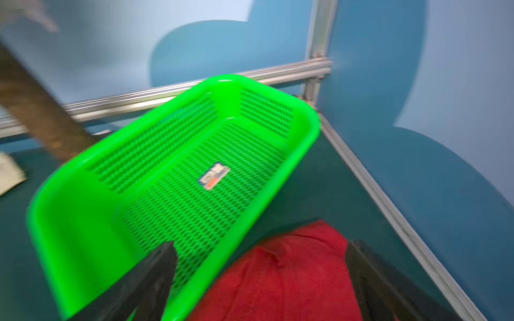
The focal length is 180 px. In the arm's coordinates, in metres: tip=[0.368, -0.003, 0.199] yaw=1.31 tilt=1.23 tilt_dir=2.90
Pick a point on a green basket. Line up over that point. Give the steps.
Green basket: pixel (127, 197)
Spot straight below the gripper: (261, 305)
Error right in the image ≈ -0.237 m
Error up in the image ≈ 0.139 m
Image right, in the arm's axes = (cos(yaw), sin(yaw)) = (cos(1.31), sin(1.31)) = (0.258, 0.966)
Image up, in the arm's axes = (-sin(yaw), cos(yaw)) = (-0.966, 0.258)
Move = error right × image right + error up × image up = -0.237 × (0.258, 0.966) + 0.139 × (-0.966, 0.258) = (-0.195, -0.193) m
Target = tip + move = (0.368, -0.003) + (-0.195, -0.193) = (0.173, -0.196) m
Distance to move = √((-0.195)² + (-0.193)²) = 0.274 m
Lined up to begin with (within 0.02 m)? 0.274 ≥ 0.02, so no
